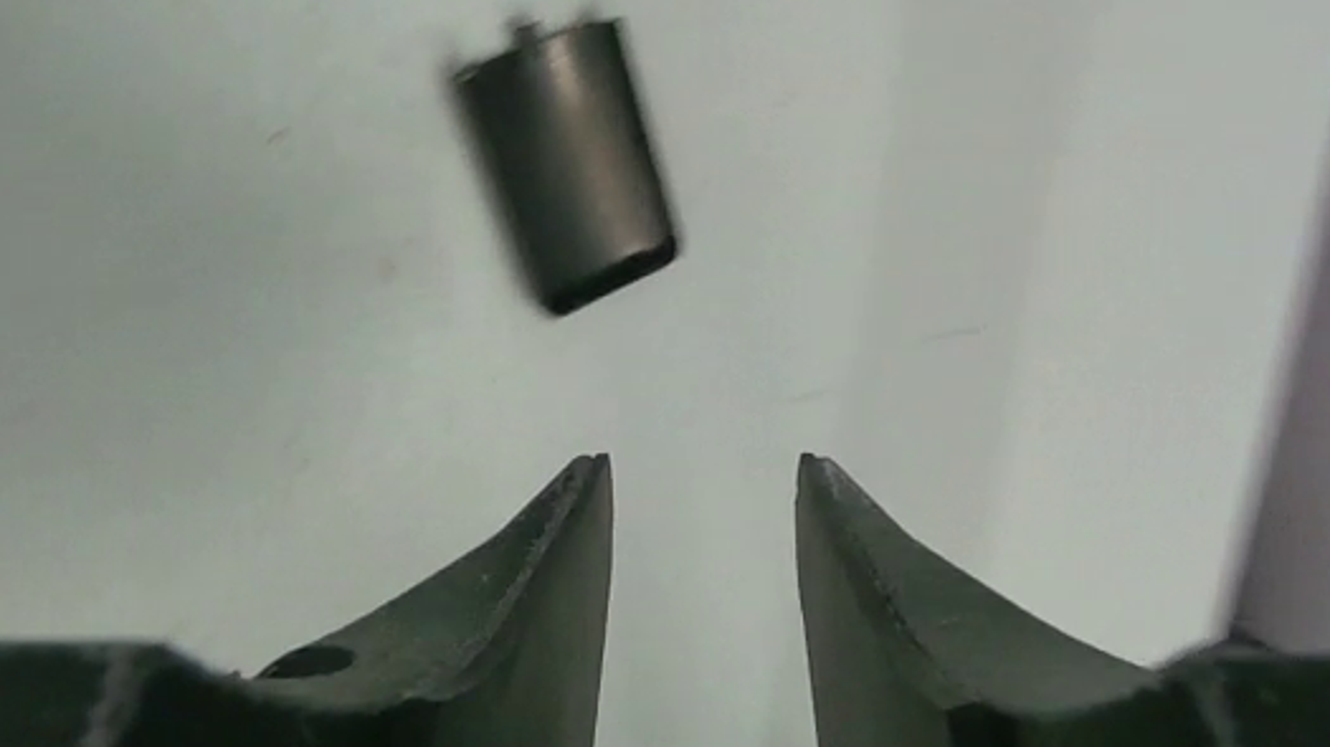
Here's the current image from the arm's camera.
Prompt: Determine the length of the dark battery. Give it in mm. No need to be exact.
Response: roughly 59 millimeters

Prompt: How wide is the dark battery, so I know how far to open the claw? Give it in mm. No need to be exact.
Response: roughly 36 millimeters

